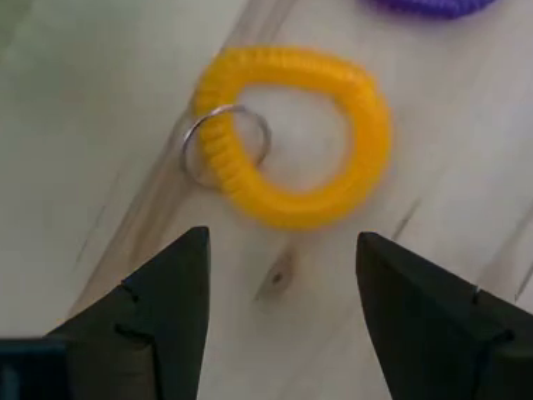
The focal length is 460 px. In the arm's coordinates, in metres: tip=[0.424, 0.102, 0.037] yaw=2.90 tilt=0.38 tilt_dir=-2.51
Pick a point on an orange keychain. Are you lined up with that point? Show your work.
Orange keychain: at (290, 134)
Going straight down, the gripper lands at: (265, 232)
Error right in the picture ≈ 0.007 m
Error up in the picture ≈ 0.027 m
Picture right, in the arm's axes = (cos(yaw), sin(yaw)) = (cos(2.90), sin(2.90)) = (-0.971, 0.239)
Picture up, in the arm's axes = (-sin(yaw), cos(yaw)) = (-0.239, -0.971)
Move = error right · picture right + error up · picture up = 0.007 · (-0.971, 0.239) + 0.027 · (-0.239, -0.971) = (-0.013, -0.025) m
Goal = tip + move = (0.424, 0.102) + (-0.013, -0.025) = (0.411, 0.077) m
Length of the move = √((-0.013)² + (-0.025)²) = 0.028 m
Lined up (within 0.02 m)? 0.028 ≥ 0.02, so no
